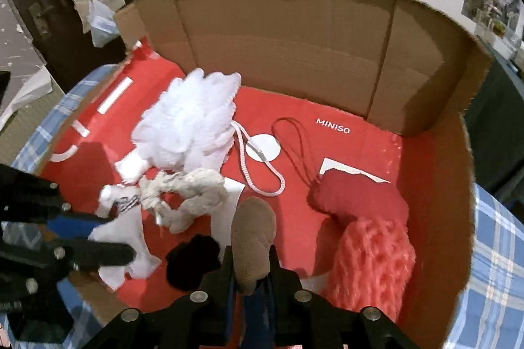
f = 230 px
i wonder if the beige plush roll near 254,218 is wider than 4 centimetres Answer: No
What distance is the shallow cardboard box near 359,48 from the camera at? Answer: 14.0 centimetres
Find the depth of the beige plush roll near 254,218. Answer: 11.1 centimetres
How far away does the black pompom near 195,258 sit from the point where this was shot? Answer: 13.6 centimetres
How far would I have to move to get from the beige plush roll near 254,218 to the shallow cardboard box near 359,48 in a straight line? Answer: 16.3 centimetres
